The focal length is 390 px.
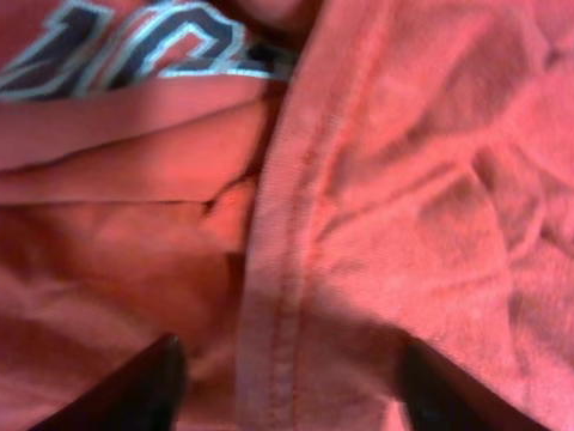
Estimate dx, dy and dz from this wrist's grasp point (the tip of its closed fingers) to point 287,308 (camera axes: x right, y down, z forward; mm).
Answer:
(0, -12, -2)

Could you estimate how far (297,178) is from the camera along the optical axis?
89 millimetres

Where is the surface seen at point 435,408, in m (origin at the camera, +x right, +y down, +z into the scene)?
(0.028, 0.036, 0.072)

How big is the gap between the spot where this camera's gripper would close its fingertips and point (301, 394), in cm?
1.0

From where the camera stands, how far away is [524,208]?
9.1 cm

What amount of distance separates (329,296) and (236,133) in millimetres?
45

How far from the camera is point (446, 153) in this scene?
90 mm

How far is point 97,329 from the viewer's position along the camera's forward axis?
10.2 cm

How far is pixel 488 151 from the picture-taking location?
0.295 feet

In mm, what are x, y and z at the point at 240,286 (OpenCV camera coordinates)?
(-11, 18, 96)

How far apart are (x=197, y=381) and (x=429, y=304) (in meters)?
0.062

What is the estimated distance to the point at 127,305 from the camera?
10.0cm

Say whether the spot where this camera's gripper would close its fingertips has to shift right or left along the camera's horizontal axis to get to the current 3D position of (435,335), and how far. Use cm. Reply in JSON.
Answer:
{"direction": "right", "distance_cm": 3.7}

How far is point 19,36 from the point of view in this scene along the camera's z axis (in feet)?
0.306

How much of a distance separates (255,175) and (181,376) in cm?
5.2

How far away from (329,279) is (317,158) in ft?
0.095

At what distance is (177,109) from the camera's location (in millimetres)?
88

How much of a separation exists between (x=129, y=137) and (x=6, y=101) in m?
0.028

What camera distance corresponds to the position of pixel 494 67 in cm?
8.6

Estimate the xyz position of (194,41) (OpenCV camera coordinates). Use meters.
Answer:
(-0.022, -0.042, 0.094)

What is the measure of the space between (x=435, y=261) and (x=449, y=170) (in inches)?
0.87
